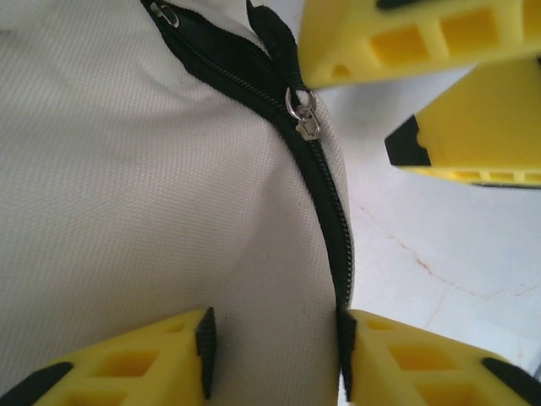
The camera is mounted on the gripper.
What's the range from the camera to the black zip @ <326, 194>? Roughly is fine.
About 4 in.
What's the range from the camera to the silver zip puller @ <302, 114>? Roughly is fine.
About 4 in.
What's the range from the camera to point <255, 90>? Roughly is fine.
About 4 in.
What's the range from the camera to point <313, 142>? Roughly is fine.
About 4 in.
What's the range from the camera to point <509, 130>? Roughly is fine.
About 5 in.
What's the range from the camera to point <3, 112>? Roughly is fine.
About 4 in.
